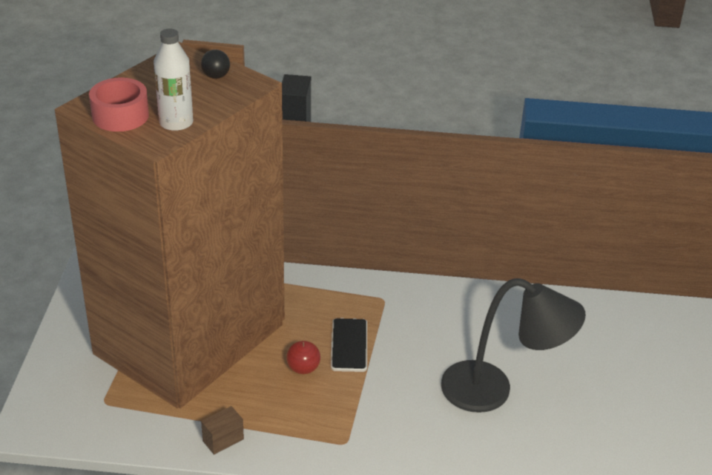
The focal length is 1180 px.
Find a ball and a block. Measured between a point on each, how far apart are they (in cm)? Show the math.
Ball: at (215, 64), depth: about 212.5 cm
Block: at (222, 430), depth: about 221.2 cm
Difference across the image: about 67.4 cm
Depth difference = 221.2 - 212.5 = 8.7 cm
Total distance = sqrt(difference across the image^2 + depth difference^2) = sqrt(67.4^2 + 8.7^2) = 68.0 cm
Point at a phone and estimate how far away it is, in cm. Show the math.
Pixel: (349, 345)
Edges: (331, 345), (366, 345)
Apparent span = 366 - 331 = 35 px
Real span: about 7.3 cm
Distance = focal length * real span / apparent span = 1180 * 7.3 / 35 = 246.1 cm
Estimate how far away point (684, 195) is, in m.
2.79
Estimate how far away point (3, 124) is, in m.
4.34
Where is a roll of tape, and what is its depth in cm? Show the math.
Pixel: (119, 104)
Edges: (91, 107), (147, 101)
Apparent span = sqrt((147 - 91)^2 + (107 - 101)^2) = 56 px
Real span: about 9.5 cm
Distance = focal length * real span / apparent span = 1180 * 9.5 / 56 = 200.2 cm
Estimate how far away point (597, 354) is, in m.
2.48
